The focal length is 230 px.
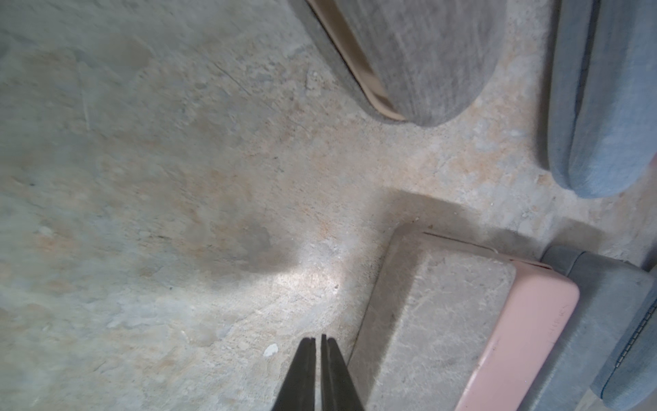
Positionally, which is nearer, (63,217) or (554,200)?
(63,217)

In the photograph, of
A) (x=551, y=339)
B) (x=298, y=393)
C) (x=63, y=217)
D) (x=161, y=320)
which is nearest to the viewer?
(x=298, y=393)

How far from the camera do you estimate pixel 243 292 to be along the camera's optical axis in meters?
0.119

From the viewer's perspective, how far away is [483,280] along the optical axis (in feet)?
0.387

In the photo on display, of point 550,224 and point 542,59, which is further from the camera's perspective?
point 550,224

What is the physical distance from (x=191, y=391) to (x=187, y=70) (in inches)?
5.91

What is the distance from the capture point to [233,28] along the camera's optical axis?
8.9 centimetres

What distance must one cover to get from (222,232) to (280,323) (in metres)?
0.059

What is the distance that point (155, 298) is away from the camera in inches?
4.27

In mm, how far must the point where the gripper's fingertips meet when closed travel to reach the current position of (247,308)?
47

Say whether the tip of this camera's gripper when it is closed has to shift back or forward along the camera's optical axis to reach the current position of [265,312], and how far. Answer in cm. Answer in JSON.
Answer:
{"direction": "forward", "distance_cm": 3.0}

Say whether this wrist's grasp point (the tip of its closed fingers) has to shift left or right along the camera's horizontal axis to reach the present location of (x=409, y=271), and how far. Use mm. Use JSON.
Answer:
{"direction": "right", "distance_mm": 44}

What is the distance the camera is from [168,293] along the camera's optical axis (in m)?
0.109

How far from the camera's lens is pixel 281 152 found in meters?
0.105

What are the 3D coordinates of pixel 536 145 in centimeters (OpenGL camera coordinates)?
(13.5, 4.1, -14.2)

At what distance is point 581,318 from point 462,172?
0.372 feet

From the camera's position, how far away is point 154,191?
9.7cm

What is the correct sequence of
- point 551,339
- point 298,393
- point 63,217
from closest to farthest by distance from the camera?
1. point 298,393
2. point 63,217
3. point 551,339

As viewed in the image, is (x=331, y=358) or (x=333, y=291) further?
(x=333, y=291)

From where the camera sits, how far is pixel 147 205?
98 millimetres

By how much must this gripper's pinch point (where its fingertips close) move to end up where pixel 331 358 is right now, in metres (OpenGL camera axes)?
(0.004, 0.005, 0.018)

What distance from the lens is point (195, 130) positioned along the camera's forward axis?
0.095m

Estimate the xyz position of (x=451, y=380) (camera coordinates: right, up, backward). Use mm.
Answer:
(77, -89, -132)

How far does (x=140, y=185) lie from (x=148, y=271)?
1.46 inches

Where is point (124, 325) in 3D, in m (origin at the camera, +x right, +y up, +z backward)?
(-0.092, -0.049, -0.108)

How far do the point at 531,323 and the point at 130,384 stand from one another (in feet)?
0.737

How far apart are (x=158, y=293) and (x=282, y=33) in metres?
0.121
